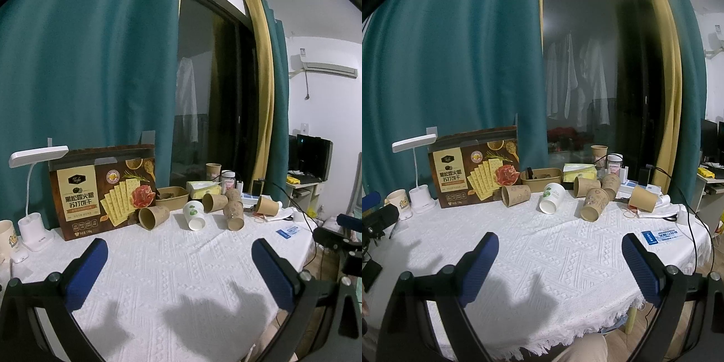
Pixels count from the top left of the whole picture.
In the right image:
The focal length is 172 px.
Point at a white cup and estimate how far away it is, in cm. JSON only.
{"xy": [552, 197], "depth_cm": 52.6}
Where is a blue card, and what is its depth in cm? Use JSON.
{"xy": [659, 236], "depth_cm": 39.3}
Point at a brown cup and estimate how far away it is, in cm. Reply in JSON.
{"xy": [594, 204], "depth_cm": 47.2}
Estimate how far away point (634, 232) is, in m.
0.427
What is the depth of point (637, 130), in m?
1.079
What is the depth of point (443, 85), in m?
0.471
